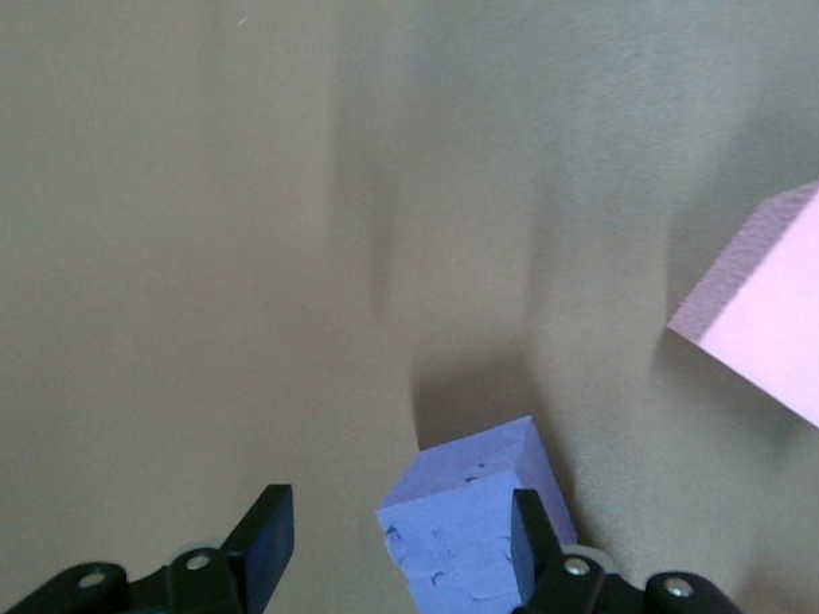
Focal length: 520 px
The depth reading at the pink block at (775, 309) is 0.155 m.
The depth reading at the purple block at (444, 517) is 0.193 m.
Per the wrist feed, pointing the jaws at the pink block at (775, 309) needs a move up.
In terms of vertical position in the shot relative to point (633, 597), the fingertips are further up.
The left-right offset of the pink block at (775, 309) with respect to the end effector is 0.112 m right.
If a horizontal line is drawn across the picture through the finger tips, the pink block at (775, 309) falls above it.
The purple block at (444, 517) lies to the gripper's right.
